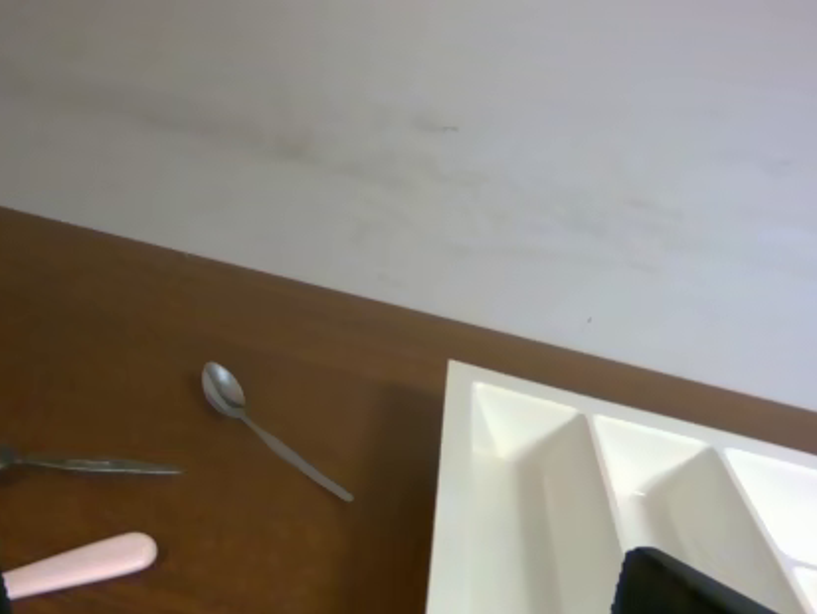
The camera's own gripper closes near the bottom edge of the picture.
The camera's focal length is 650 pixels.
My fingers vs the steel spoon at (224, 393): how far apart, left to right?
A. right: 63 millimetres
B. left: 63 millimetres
B
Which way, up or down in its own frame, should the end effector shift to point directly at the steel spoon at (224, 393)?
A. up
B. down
B
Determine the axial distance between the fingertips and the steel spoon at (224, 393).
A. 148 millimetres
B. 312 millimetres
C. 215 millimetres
B
